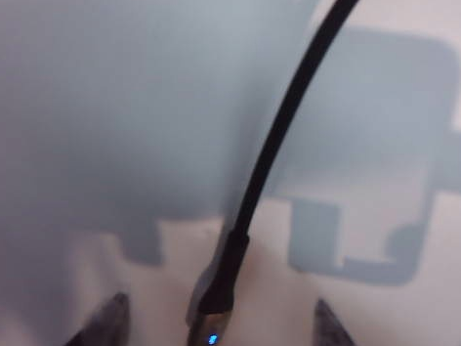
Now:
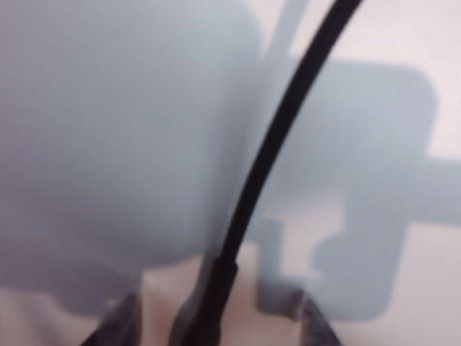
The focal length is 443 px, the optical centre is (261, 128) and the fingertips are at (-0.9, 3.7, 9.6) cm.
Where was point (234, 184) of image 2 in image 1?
[253, 158]
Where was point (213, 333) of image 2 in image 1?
[228, 296]
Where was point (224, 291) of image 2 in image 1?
[237, 258]
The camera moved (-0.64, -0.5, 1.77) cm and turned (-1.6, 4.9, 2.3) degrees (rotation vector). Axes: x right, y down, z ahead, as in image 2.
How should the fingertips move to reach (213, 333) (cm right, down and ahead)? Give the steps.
Same point in image 1: (228, 296)
Lens distortion: small
With the camera's turn undone = (228, 296) rotated by (1.6, -4.9, -2.3) degrees = (197, 285)
Parallax in y = 285 − 333 = -48 px
Pixels from centre = 285 − 128 = 157 px
Depth = (focal length × move down − pixels from centre × move ahead) / parallax = (443 × (-0.5) − 157 × 1.77) / (-48) = (-221.5 − 277.89) / (-48) = -499.39 / (-48) = 10.4 cm
Right of the camera = (x − centre x) × depth / focal length = (213 − 261) × 10.4 / 443 = -1.1 cm
Down from the camera = (y − centre y) × depth / focal length = (333 − 128) × 10.4 / 443 = 4.8 cm
Offset = (right, down, depth) − fingertips = (-1.1, 4.8, 10.4) − (-0.9, 3.7, 9.6) = (-0.2, 1.1, 0.8) cm
Between the fingers? maybe
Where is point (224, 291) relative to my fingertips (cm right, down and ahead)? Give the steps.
Same point in image 1: (237, 258)
Lens distortion: small
With the camera's turn undone = (237, 258) rotated by (1.6, -4.9, -2.3) degrees = (204, 247)
Parallax in y = 247 − 291 = -44 px
Pixels from centre = 247 − 128 = 119 px
Depth = (focal length × move down − pixels from centre × move ahead) / parallax = (443 × (-0.5) − 119 × 1.77) / (-44) = (-221.5 − 210.63) / (-44) = -432.13 / (-44) = 9.8 cm
Right of the camera = (x − centre x) × depth / focal length = (224 − 261) × 9.8 / 443 = -0.8 cm
Down from the camera = (y − centre y) × depth / focal length = (291 − 128) × 9.8 / 443 = 3.6 cm
Offset = (right, down, depth) − fingertips = (-0.8, 3.6, 9.8) − (-0.9, 3.7, 9.6) = (0.1, -0.1, 0.2) cm
Between the fingers? yes
